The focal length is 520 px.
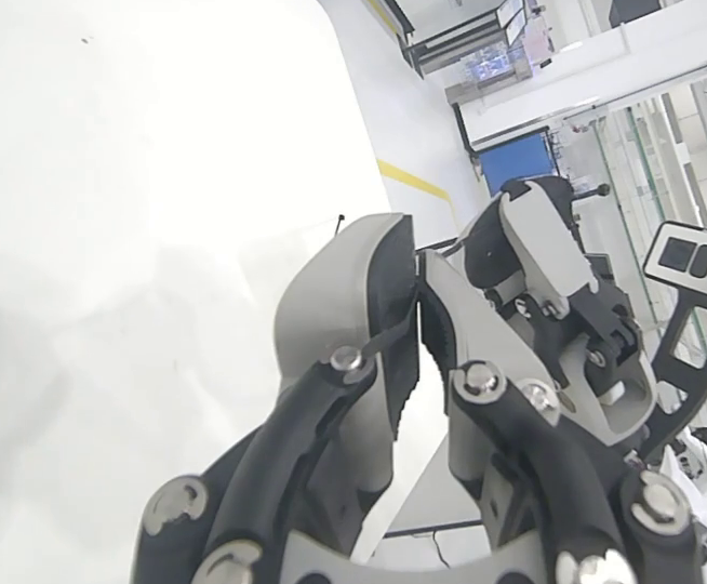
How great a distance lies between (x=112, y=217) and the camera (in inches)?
10.62

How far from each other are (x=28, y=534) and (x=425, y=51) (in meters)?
3.818

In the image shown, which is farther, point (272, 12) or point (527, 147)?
point (527, 147)

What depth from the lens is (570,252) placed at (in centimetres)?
19.4

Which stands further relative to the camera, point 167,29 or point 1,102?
point 167,29

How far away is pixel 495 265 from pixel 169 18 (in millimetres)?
296

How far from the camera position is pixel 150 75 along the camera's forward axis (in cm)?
32.1

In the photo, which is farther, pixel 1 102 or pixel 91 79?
pixel 91 79

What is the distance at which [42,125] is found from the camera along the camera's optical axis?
0.791ft

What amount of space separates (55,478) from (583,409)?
216 mm

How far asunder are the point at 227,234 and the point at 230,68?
0.155 m

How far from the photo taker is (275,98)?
1.545ft

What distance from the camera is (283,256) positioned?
0.424 metres

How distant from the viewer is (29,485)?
0.204 m

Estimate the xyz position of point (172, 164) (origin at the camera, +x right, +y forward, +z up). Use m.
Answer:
(-0.113, 0.321, 0.080)

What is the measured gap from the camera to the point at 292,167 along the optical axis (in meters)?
0.476

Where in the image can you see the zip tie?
(342, 224)

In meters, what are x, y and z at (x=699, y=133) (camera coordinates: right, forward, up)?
(2.944, 3.913, 1.334)
